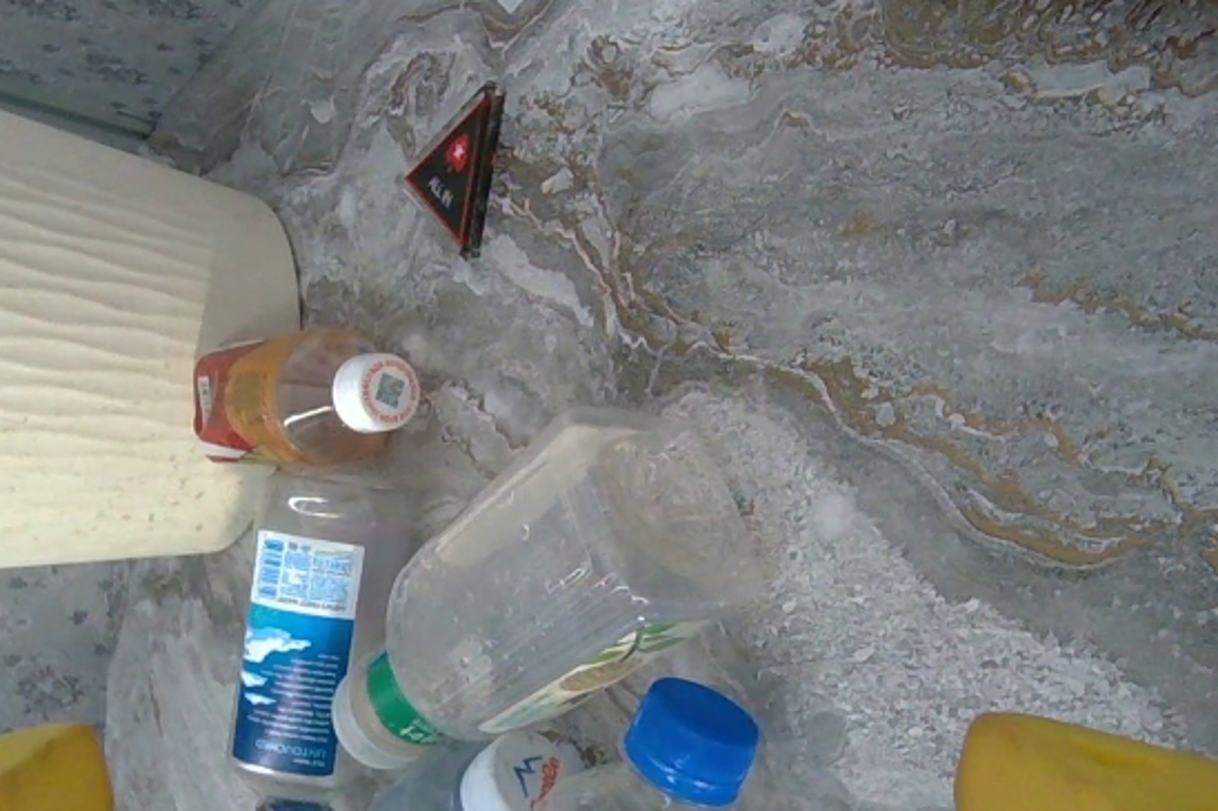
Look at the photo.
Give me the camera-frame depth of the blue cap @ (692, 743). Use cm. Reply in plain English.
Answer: Seen from the camera, the blue cap @ (692, 743) lies at a depth of 20.4 centimeters.
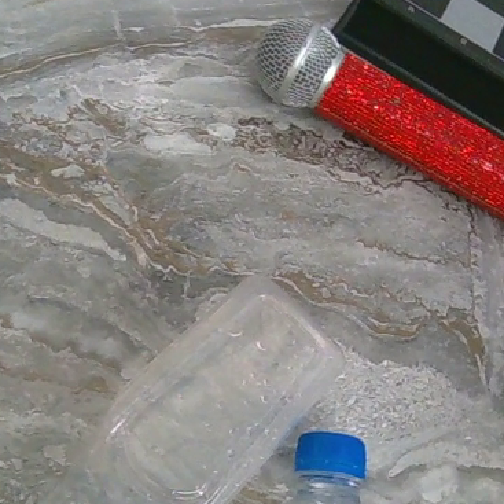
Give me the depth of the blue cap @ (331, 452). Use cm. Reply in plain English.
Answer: Seen from the camera, the blue cap @ (331, 452) lies at a depth of 22.2 centimeters.
